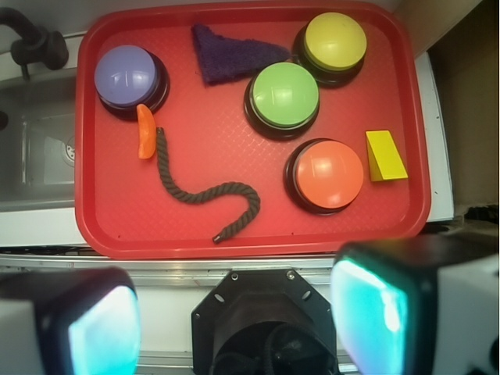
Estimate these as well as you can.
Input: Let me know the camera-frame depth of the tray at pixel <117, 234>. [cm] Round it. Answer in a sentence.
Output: The tray at pixel <117, 234> appears at a camera distance of 29 cm.
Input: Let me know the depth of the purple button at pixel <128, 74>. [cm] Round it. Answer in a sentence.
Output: The purple button at pixel <128, 74> appears at a camera distance of 27 cm.
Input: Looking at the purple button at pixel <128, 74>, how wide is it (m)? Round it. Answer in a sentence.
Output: To fit around the purple button at pixel <128, 74>, the fingers should spread 0.07 m.
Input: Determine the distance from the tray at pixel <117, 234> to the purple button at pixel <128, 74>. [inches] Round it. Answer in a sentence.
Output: Taking depth into account, the tray at pixel <117, 234> and the purple button at pixel <128, 74> are 7 in apart.
